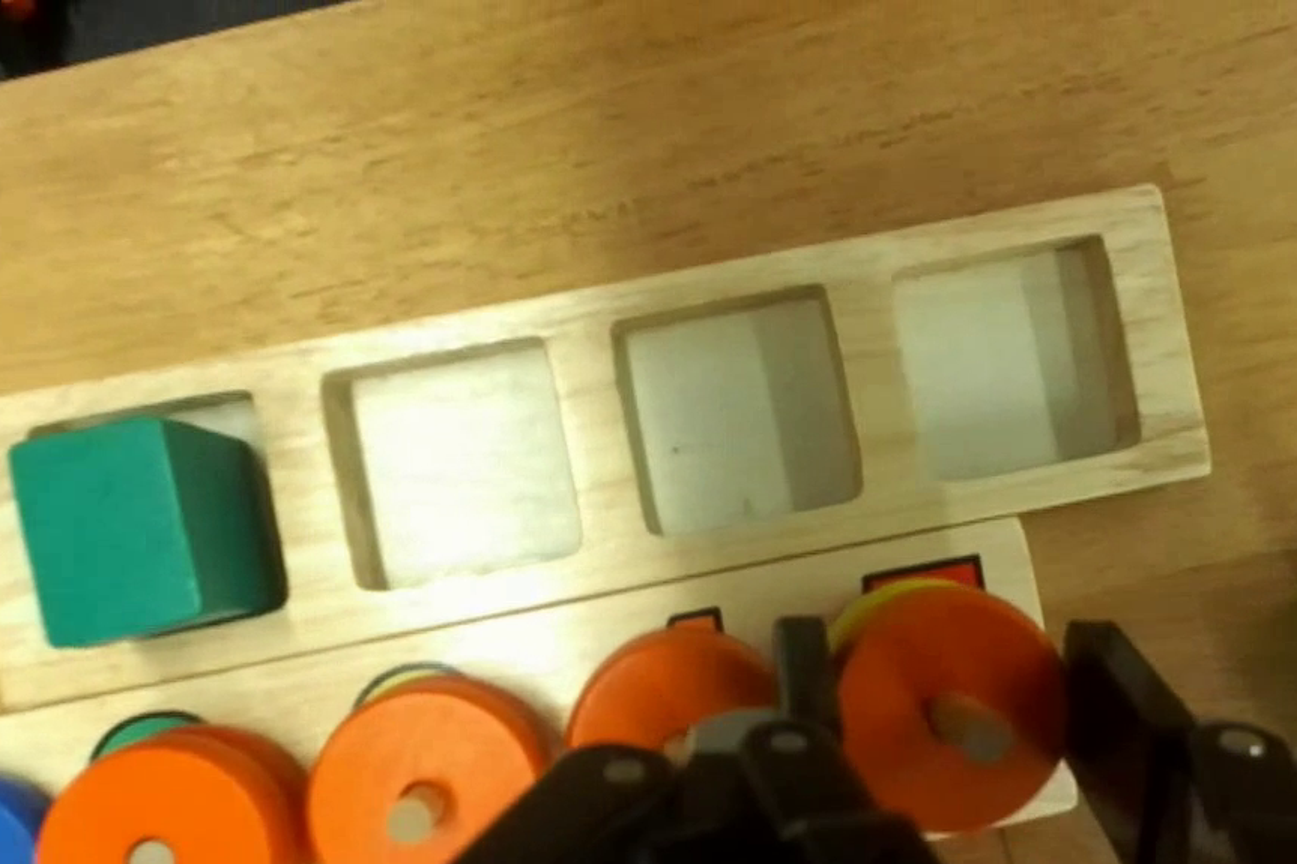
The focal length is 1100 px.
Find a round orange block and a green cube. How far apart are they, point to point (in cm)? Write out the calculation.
Round orange block: at (913, 697), depth ≈ 16.6 cm
Green cube: at (139, 528), depth ≈ 16.5 cm
Offset across the image ≈ 11.8 cm
Depth offset = 16.6 - 16.5 = 0.1 cm
Straight-line distance = √(offset across the image² + depth offset²) = √(11.8² + 0.1²) = 11.8 cm
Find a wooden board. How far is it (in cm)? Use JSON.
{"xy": [269, 697], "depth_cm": 18.8}
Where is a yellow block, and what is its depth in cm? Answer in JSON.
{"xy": [861, 609], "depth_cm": 17.7}
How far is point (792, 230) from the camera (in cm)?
20.6
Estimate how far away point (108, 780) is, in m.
0.167
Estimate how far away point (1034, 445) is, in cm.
19.9
